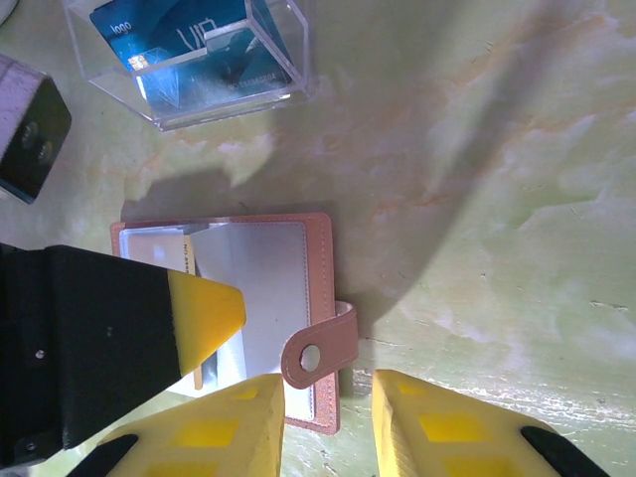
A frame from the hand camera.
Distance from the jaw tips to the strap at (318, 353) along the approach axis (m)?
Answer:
0.044 metres.
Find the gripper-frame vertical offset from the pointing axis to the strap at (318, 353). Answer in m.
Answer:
Down: 0.027 metres.
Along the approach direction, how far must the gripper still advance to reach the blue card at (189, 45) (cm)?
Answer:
12.7 centimetres.
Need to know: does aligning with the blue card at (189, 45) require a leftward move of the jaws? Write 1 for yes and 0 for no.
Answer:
1
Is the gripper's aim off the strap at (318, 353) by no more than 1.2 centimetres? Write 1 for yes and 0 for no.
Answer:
0
